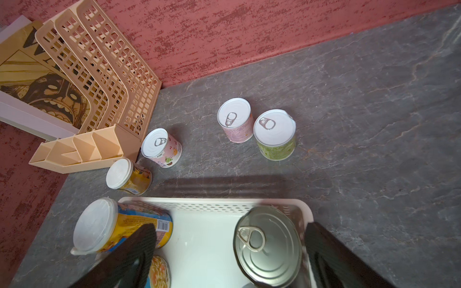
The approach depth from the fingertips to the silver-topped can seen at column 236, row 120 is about 25.9 centimeters.
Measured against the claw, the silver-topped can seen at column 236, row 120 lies right.
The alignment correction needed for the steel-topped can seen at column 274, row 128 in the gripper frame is 8.4 centimeters right and 2.6 centimeters down.
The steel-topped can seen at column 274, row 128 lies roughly 23.2 centimeters from the fingertips.
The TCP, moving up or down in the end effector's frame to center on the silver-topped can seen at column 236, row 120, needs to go 2.7 centimeters down.
